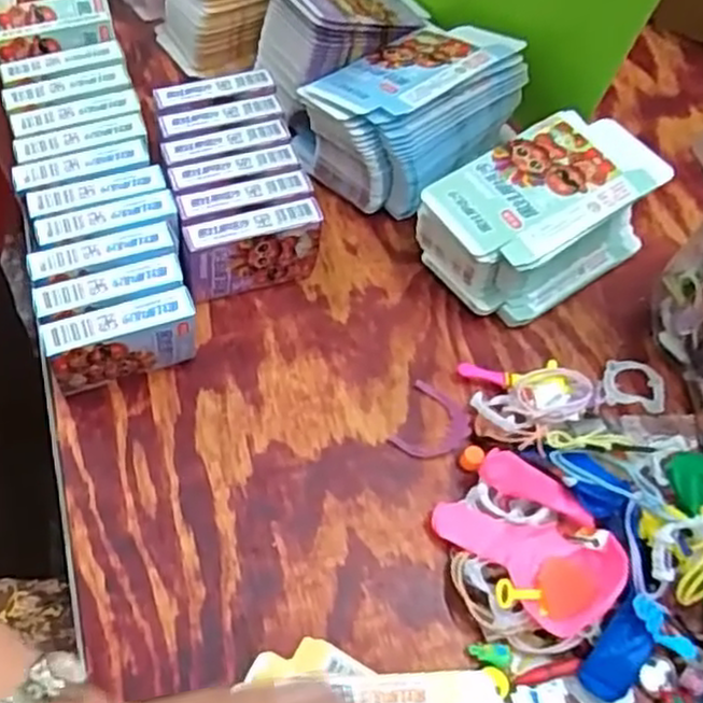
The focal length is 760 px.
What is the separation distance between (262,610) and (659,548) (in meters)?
0.219

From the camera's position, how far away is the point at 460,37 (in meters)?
0.591

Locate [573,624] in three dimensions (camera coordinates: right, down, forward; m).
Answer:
(0.117, 0.149, 0.456)

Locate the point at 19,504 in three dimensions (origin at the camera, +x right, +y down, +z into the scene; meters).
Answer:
(-0.419, 0.194, 0.924)

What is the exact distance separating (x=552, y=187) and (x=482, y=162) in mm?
49

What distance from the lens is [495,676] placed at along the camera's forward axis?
0.447 m

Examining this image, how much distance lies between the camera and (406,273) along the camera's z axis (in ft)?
1.882

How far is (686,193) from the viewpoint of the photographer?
26.09 inches

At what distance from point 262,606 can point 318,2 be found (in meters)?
0.418

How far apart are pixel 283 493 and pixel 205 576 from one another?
6.9 cm

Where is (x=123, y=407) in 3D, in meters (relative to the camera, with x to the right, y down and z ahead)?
(-0.150, 0.037, 0.487)

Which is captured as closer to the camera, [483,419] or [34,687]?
[34,687]

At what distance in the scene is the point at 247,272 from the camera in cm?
51.8

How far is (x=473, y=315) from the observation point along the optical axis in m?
0.567

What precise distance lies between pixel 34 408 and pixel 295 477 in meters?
0.584

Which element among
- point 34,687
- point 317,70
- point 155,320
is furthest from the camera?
point 317,70

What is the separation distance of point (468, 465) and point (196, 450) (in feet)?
0.569

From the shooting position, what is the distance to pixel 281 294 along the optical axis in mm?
548

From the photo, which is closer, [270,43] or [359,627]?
[359,627]

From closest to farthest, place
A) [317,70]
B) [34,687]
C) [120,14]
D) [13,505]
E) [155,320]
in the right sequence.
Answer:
1. [34,687]
2. [155,320]
3. [317,70]
4. [120,14]
5. [13,505]

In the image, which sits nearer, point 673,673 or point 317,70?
point 673,673

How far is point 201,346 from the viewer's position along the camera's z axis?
517mm

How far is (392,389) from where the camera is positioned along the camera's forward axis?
527 millimetres
